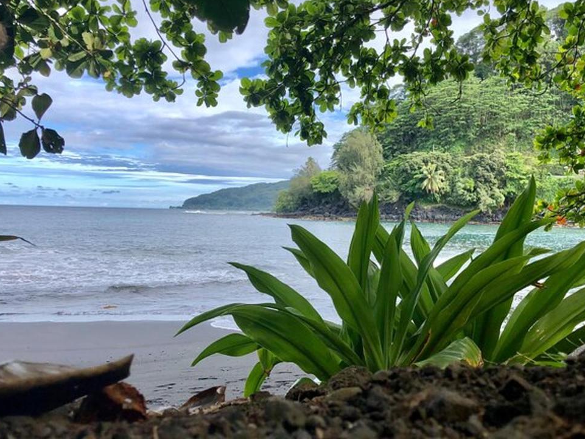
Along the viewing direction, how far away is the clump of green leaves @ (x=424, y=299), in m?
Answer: The camera is separated from the clump of green leaves @ (x=424, y=299) by 1.384 metres.
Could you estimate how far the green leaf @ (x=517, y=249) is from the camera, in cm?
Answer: The z-distance from the camera to the green leaf @ (x=517, y=249) is 134.9 centimetres.
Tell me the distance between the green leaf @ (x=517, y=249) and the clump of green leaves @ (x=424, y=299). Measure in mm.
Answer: The actual distance between the green leaf @ (x=517, y=249) and the clump of green leaves @ (x=424, y=299) is close to 280 millimetres.
